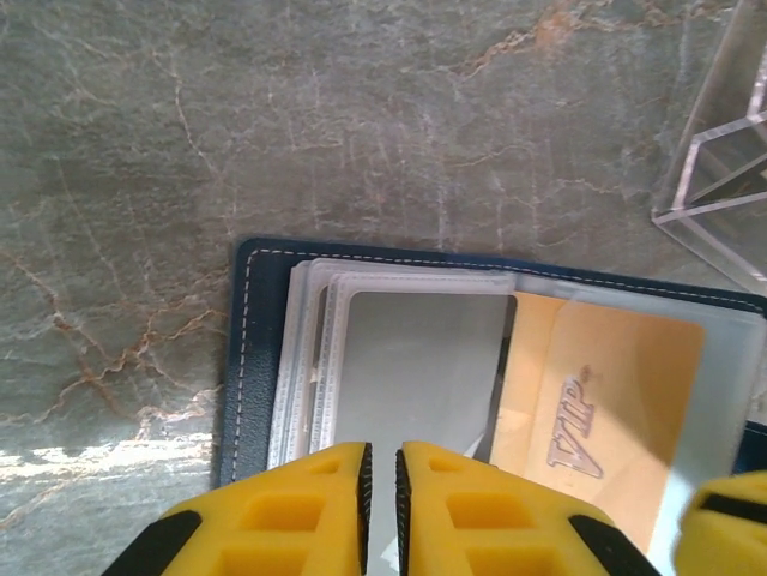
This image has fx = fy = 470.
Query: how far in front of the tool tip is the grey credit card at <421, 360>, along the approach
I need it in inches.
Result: 1.6 in
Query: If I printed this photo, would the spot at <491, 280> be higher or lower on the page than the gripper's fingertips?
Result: Higher
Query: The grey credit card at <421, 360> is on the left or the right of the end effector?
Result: Right
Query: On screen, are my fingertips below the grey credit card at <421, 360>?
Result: Yes
